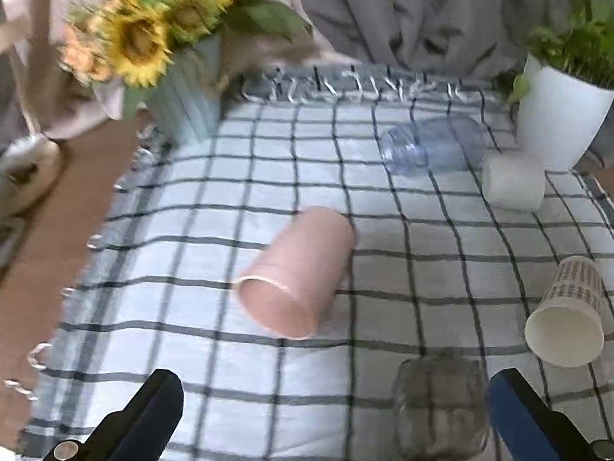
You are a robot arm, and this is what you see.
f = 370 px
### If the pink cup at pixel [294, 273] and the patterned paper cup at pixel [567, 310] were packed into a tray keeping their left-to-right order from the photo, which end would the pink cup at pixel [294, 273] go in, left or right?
left

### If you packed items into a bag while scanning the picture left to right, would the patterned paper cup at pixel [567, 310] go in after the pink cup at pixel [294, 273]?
yes

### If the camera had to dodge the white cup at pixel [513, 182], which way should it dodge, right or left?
left

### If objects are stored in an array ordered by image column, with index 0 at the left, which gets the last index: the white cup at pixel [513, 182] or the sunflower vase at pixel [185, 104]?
the white cup

